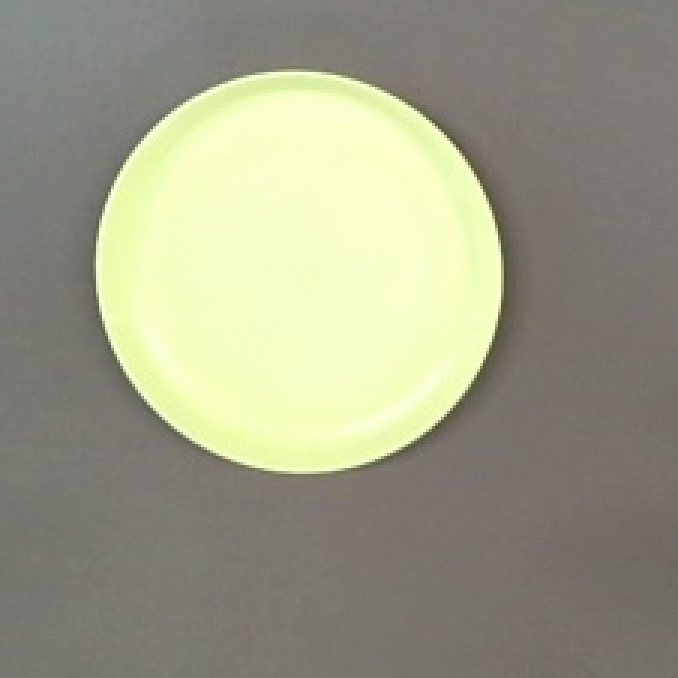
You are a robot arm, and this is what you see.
how wide the yellow plate near 301,262 is?

18.5 cm

